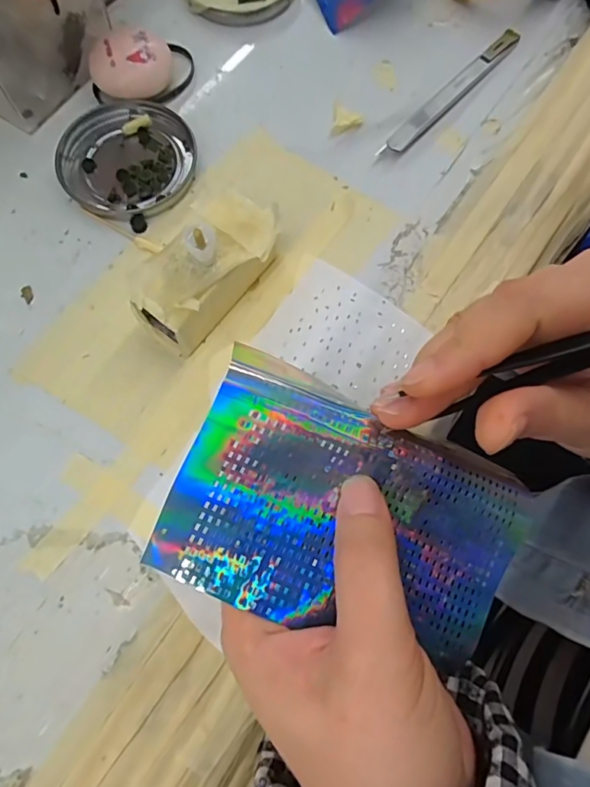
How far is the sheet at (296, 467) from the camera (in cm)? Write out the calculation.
Edge pixels: (184, 459), (494, 600)
Real span across the view ≈ 11.8 cm
Span in pixels = √((494 - 184)² + (600 - 459)²) = 341 px
Focal length ≈ 500 px
Depth = focal length · real span / span in pixels = 500 · 11.8 / 341 = 17.3 cm
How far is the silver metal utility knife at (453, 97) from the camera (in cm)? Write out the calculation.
Edge pixels: (376, 157), (515, 31)
Real span across the view ≈ 11.7 cm
Span in pixels = √((515 - 376)² + (157 - 31)²) = 188 px
Depth = focal length · real span / span in pixels = 500 · 11.7 / 188 = 31.1 cm
